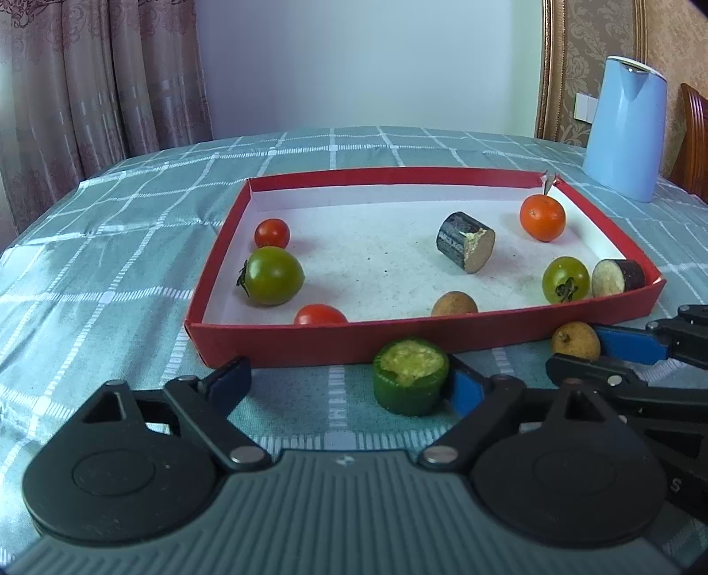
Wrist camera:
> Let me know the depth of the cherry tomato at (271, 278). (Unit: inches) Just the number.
7.3
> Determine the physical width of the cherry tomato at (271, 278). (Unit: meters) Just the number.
0.036
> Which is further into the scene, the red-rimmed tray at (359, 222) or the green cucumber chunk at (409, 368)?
red-rimmed tray
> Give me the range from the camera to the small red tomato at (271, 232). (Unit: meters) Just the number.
0.232
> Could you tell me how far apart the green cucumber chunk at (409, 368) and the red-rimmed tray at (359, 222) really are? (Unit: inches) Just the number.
6.7
